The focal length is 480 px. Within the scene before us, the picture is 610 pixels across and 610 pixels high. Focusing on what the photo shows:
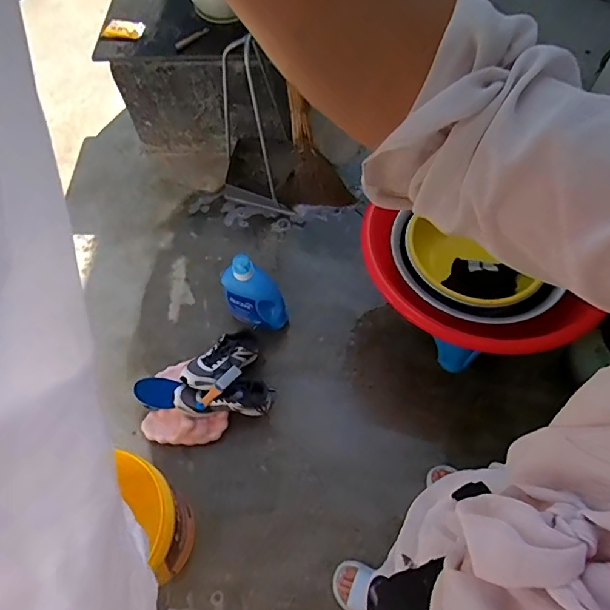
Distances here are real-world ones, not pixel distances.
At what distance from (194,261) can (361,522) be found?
1.041 meters

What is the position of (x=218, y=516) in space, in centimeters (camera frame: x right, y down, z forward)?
(-23.9, 58.6, 131.9)

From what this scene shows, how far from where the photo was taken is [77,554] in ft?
1.078

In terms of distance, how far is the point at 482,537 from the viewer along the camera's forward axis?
0.857 ft

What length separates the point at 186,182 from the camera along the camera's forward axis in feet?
6.466

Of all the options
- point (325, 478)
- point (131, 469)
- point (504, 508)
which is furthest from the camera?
point (325, 478)

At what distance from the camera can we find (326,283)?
1.937m

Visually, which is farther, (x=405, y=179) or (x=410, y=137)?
(x=405, y=179)

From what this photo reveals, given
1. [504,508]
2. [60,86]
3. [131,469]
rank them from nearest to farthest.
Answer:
[504,508] < [131,469] < [60,86]

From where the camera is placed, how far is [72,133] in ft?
6.707

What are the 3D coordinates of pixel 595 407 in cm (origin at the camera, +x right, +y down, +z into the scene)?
(16.5, 5.8, 27.1)

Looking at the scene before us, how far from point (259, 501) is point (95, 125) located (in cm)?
172.0

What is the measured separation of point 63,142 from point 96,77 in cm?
40.6

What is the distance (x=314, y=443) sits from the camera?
1.404m

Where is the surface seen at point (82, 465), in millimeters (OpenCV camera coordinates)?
(-143, 103, 308)

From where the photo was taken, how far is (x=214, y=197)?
1.893m

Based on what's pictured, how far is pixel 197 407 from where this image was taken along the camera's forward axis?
1.336 m

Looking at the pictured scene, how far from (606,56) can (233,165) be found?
1.706 meters

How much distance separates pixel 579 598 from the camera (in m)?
0.220

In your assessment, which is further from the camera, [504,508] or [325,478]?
[325,478]

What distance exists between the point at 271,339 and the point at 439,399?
0.583m

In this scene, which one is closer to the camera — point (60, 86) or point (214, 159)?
point (214, 159)

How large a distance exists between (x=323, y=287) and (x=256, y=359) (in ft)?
1.813
